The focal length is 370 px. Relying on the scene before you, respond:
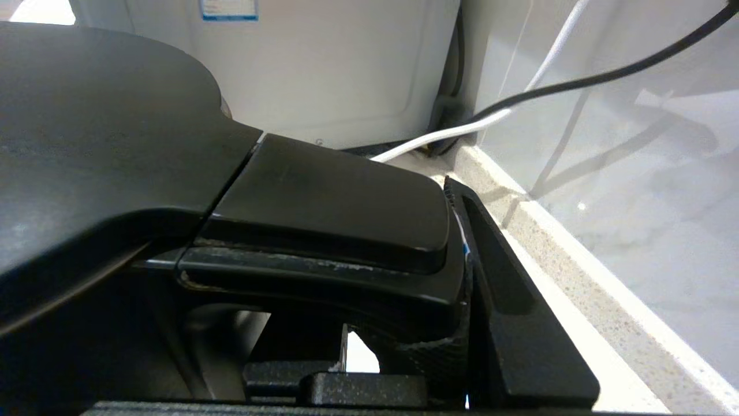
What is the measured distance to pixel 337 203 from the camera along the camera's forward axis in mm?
75

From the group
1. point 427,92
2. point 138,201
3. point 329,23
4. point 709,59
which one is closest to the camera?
point 138,201

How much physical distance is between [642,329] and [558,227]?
0.119 m

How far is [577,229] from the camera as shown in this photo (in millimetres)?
374

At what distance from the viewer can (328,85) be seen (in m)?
0.384

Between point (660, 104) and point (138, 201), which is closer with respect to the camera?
point (138, 201)

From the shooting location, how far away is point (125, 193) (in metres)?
0.064

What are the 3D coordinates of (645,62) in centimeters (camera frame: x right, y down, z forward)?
(19.8, -10.7, 26.7)

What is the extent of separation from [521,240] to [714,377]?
0.638ft

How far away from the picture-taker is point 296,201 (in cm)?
7.3

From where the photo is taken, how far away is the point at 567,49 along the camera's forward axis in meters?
0.342

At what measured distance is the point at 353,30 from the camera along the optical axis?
356mm

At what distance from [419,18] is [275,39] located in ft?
0.483

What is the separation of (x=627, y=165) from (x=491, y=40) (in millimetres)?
210

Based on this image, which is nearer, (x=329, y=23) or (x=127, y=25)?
(x=127, y=25)

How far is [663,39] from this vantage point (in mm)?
270

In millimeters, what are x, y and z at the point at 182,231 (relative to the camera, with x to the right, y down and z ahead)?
(-34, 4, 67)

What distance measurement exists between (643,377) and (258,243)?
1.255 ft

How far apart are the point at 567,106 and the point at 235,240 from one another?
0.375 metres

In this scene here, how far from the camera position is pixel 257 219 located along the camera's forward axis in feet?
0.221

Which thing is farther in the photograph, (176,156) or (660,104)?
(660,104)

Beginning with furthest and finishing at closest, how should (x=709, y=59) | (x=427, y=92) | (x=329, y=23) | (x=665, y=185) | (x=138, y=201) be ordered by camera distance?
1. (x=427, y=92)
2. (x=329, y=23)
3. (x=665, y=185)
4. (x=709, y=59)
5. (x=138, y=201)

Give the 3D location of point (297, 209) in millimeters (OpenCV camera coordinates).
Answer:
(-14, 0, 72)
